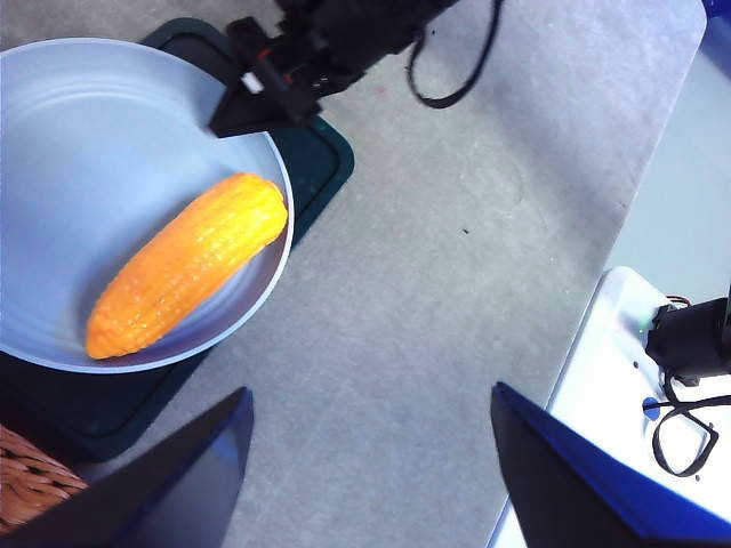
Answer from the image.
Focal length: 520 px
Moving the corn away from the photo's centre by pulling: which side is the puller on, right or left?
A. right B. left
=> B
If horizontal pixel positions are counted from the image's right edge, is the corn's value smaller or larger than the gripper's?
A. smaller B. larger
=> B
